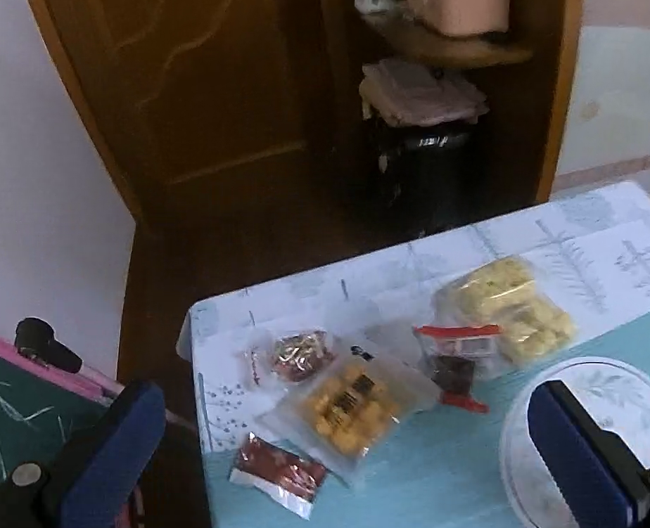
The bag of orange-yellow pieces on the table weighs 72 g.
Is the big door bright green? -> No, the door is dark brown.
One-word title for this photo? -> Snacks
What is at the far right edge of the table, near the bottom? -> A round white patterned mat or plate
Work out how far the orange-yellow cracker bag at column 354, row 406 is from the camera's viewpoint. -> Around 36.0 cm.
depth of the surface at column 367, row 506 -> That's 33.6 cm.
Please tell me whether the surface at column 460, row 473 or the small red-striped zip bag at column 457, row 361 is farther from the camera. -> The small red-striped zip bag at column 457, row 361 is the more distant one.
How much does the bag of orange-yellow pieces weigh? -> 72 g
